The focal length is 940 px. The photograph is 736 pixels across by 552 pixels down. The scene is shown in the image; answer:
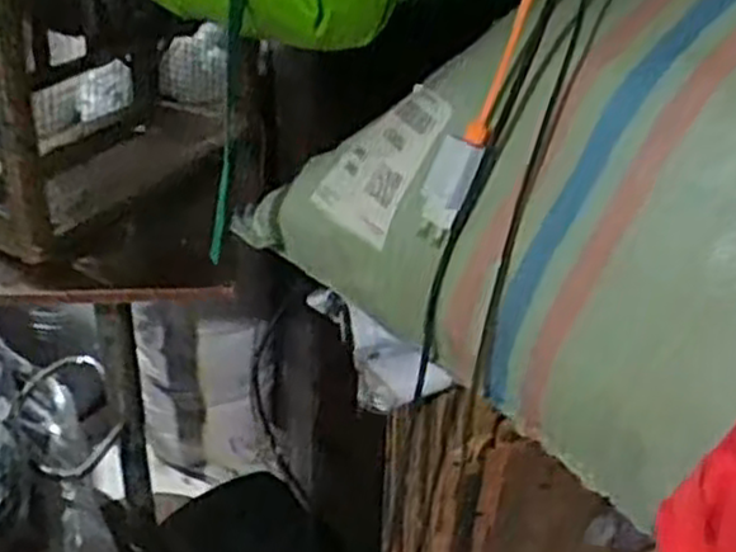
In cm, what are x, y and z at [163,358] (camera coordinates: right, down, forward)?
(-39.2, 15.8, 174.4)

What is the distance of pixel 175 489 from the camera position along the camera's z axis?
6.205ft

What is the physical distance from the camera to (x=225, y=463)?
74.67 inches

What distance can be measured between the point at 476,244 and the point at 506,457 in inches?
10.04

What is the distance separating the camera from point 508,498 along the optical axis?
95.0 centimetres

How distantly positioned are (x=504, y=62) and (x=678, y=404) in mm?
294

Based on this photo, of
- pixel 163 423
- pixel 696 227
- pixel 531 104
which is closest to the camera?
pixel 696 227

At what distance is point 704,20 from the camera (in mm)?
692

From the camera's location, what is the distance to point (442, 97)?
83.6cm

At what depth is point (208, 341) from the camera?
1.719 meters

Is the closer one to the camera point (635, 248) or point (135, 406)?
point (635, 248)

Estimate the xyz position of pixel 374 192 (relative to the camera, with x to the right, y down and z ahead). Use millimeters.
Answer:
(3, -73, 831)

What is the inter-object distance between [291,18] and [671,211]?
0.318m

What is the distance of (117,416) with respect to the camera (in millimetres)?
1529

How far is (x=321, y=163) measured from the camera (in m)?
0.940

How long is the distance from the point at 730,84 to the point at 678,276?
0.130m

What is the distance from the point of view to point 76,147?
150.3cm

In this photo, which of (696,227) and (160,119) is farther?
(160,119)

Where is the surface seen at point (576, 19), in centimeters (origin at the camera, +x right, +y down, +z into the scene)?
(15.4, -19.4, 75.2)

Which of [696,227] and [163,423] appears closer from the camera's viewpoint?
[696,227]

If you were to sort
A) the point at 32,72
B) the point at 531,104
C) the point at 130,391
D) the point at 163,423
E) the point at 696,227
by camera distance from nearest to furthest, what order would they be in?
the point at 696,227
the point at 531,104
the point at 32,72
the point at 130,391
the point at 163,423

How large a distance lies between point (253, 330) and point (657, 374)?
1.092m

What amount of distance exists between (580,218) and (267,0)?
0.291 metres
